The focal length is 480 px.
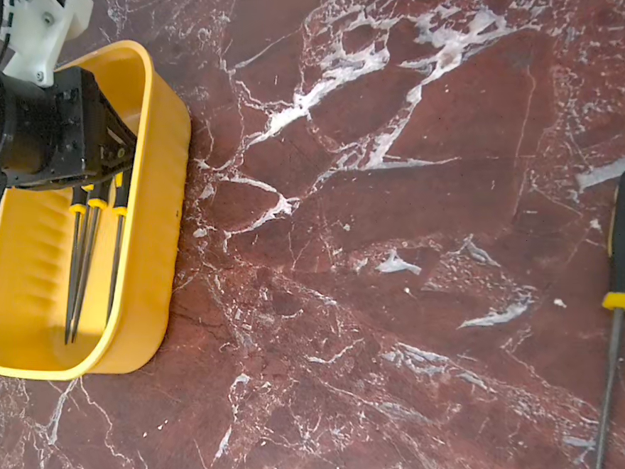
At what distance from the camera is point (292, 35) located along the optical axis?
1.288ft

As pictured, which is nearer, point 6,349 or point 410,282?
point 410,282

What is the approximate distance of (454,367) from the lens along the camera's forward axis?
0.263 m

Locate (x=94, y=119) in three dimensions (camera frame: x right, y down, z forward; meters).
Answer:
(-0.150, -0.071, 0.321)

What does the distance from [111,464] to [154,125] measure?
241mm

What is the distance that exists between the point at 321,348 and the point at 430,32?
0.202m

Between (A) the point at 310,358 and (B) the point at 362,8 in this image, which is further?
(B) the point at 362,8

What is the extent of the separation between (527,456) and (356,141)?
0.661ft

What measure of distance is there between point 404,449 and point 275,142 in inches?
8.59

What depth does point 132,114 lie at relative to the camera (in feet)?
1.450

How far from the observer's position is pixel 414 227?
0.299 meters

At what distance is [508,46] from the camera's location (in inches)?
12.31

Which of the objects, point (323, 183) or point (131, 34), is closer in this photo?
point (323, 183)

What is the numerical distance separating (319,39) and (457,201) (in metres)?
0.164

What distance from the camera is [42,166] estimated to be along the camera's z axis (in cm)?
31.4

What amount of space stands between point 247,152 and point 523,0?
19.4cm

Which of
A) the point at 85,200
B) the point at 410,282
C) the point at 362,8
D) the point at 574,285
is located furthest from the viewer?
the point at 85,200

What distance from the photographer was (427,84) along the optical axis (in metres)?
0.328

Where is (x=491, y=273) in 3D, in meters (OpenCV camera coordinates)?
(0.094, 0.022, 0.273)

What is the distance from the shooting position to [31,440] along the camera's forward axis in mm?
381

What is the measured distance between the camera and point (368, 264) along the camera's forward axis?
0.303 meters

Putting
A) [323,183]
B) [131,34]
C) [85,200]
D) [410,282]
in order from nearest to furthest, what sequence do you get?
[410,282] → [323,183] → [85,200] → [131,34]

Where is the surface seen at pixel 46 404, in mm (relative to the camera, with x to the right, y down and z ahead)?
(-238, 141, 385)
